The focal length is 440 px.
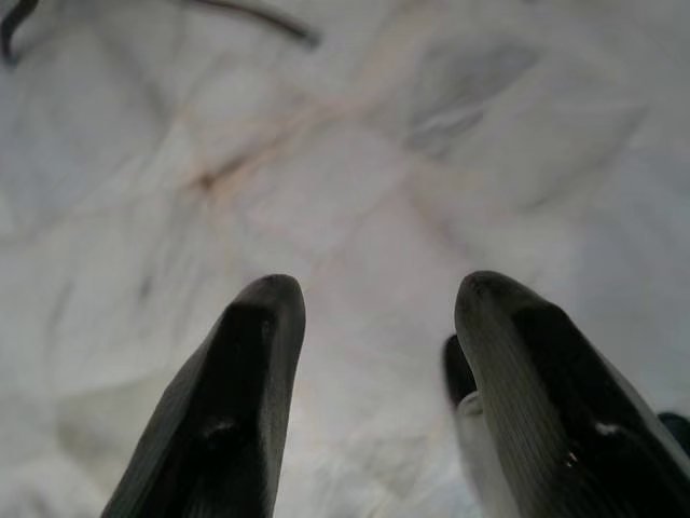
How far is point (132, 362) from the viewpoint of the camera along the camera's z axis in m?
0.799

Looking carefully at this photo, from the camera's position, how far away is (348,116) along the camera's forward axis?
799 millimetres

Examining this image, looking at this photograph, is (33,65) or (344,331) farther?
(33,65)

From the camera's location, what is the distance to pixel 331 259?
0.750 m

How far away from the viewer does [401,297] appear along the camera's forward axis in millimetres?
702

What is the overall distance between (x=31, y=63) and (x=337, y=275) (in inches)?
31.72

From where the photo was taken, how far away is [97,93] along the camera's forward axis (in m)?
0.876

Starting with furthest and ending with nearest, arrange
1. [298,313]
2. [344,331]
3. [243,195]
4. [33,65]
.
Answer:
[33,65] → [243,195] → [344,331] → [298,313]

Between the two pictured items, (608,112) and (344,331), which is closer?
(344,331)

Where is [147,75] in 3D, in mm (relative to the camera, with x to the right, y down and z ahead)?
(-403, -368, 861)

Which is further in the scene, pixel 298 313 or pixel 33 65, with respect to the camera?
pixel 33 65

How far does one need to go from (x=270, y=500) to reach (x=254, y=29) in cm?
92.5

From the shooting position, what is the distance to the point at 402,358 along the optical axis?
67.4 centimetres

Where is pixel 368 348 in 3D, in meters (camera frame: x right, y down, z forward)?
(0.027, 0.136, 0.689)

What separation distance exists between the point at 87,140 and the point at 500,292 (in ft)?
3.246

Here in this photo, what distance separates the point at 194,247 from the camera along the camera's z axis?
31.44 inches

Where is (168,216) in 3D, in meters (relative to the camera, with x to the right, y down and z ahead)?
(-0.340, -0.083, 0.816)

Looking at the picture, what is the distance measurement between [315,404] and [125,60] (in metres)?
0.765

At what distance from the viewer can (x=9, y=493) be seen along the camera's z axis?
0.823 metres

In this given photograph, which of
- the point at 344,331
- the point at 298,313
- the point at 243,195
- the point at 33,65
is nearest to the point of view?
the point at 298,313

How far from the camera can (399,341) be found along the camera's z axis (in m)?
0.681

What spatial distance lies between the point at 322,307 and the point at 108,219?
1.518 ft

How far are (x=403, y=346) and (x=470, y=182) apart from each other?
12.49 inches
